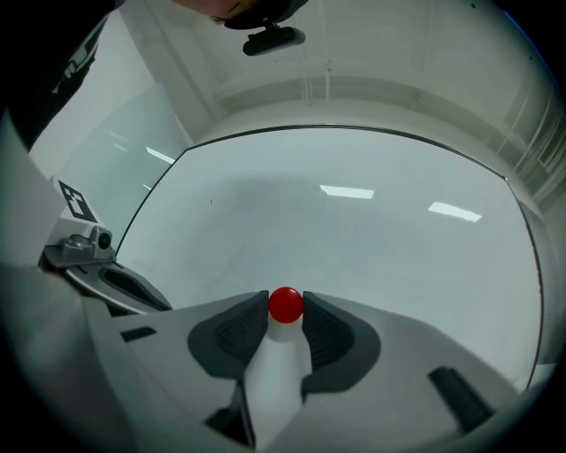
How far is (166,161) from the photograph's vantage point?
1.056m

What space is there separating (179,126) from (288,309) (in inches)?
75.16

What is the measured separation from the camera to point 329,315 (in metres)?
0.066

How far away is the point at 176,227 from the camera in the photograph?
0.222 m

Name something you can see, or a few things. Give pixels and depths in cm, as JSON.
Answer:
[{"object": "magnet", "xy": [286, 303], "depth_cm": 9.8}]

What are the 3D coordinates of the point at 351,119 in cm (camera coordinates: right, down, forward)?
(63.4, -101.8, 98.0)

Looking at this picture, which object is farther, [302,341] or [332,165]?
[332,165]

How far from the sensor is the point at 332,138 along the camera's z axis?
24.4 cm

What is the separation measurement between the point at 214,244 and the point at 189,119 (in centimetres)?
215.0

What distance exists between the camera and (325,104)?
4.136 feet

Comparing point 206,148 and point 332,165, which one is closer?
point 332,165

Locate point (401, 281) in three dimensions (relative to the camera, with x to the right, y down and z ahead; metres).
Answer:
(0.120, 0.057, 0.105)

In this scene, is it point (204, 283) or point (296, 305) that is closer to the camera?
point (296, 305)

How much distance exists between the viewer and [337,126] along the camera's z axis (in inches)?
10.61

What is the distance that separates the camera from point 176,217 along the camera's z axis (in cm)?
23.8

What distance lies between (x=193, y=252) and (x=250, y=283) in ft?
0.373

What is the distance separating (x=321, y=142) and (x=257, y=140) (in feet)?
0.555

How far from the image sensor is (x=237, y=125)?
1359 mm
